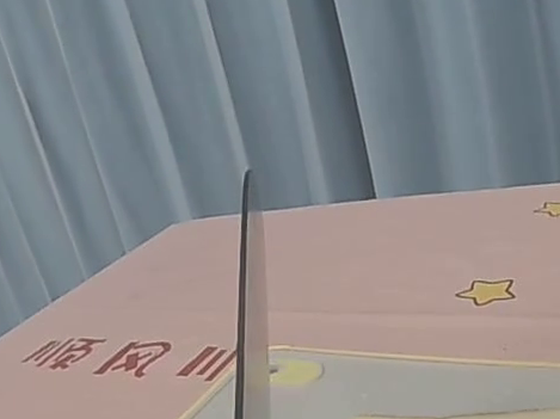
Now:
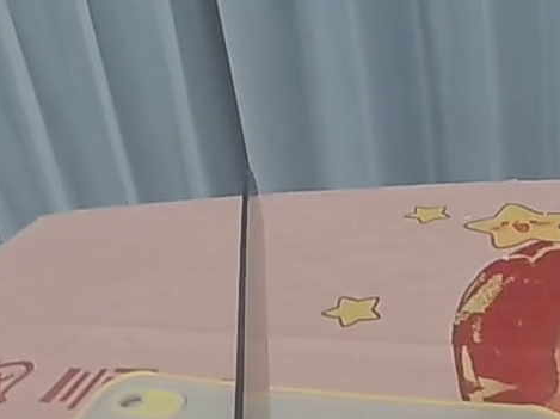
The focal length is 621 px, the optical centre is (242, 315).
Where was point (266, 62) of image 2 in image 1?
[389, 80]
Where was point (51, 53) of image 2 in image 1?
[178, 77]
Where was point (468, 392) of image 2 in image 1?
out of view
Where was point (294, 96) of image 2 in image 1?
[417, 112]
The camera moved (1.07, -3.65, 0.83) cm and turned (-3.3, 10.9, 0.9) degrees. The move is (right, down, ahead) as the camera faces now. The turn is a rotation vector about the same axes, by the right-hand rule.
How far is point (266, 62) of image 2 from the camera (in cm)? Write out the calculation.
Match in image 1: (389, 80)
Lens distortion: too large to triangulate
Depth by eye ≈ 101.4 cm
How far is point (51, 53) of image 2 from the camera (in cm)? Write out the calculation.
Match in image 1: (178, 77)
Lens distortion: too large to triangulate
Depth by eye ≈ 117.4 cm
